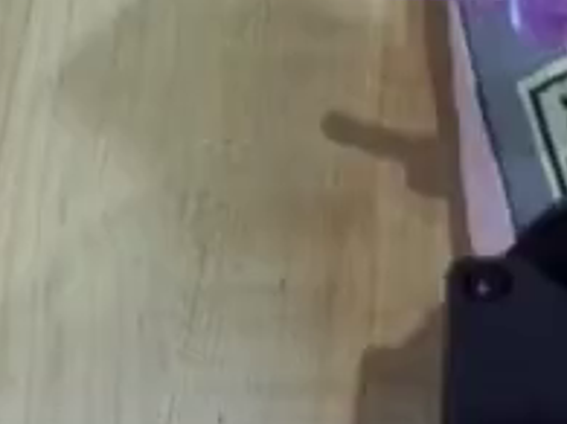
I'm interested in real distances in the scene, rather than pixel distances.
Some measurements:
What's the distance between the spot at pixel <184, 56> and the spot at pixel <341, 286>? Reply in plain English. Answer: Roughly 7.3 centimeters.
Let me know the depth of the spot at pixel <527, 416>. Reply in plain English. Answer: The depth is 13.5 centimeters.
Looking at this photo, what's the depth of the spot at pixel <21, 367>? Reply in plain English. Answer: Looks like 25.3 centimeters.
What's the depth to the spot at pixel <184, 56>? Reply in plain English. Answer: The camera is 27.7 centimeters from the spot at pixel <184, 56>.
Could you estimate how far the spot at pixel <379, 329> is from the camera? Reply in plain English. Answer: I'd estimate 25.5 centimeters.
I want to know how far the spot at pixel <106, 172> is from the camera. Reply in plain English. Answer: It's 26.8 centimeters away.
What's the distance to the spot at pixel <15, 13> from the camera position? Reply in plain English. Answer: Looks like 28.1 centimeters.
